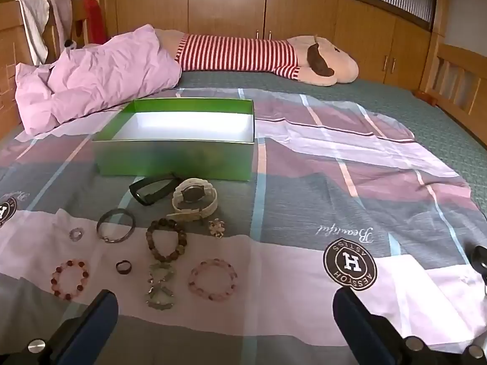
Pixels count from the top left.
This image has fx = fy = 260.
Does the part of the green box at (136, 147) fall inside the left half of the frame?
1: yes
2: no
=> 1: yes
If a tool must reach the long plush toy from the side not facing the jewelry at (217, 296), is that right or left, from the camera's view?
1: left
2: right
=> 2: right
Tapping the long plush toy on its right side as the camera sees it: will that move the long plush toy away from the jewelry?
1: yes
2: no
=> 2: no
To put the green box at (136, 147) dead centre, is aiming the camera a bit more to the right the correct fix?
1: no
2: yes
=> 1: no
